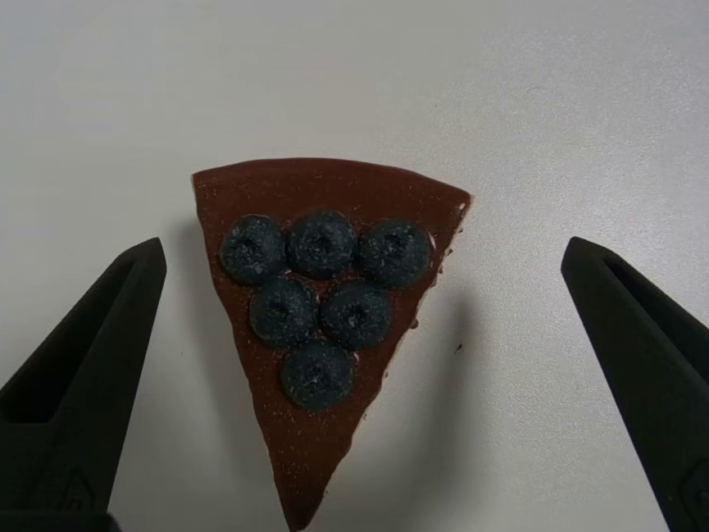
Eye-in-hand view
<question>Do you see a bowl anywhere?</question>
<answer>no</answer>
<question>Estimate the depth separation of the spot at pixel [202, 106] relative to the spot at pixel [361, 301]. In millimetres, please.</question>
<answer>69 mm</answer>
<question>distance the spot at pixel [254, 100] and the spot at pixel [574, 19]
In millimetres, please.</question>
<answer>122 mm</answer>
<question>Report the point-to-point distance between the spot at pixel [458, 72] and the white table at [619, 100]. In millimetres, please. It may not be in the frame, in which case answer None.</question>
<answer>57 mm</answer>
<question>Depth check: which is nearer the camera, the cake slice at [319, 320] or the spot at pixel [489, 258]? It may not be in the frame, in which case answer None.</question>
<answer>the cake slice at [319, 320]</answer>
